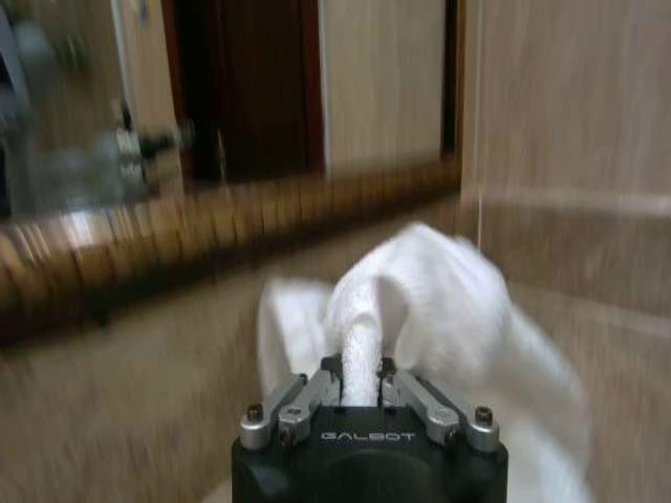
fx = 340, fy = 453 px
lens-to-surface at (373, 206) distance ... 13.8 inches
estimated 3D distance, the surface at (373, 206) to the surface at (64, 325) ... 10.1 inches
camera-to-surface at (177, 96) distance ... 47.9 inches
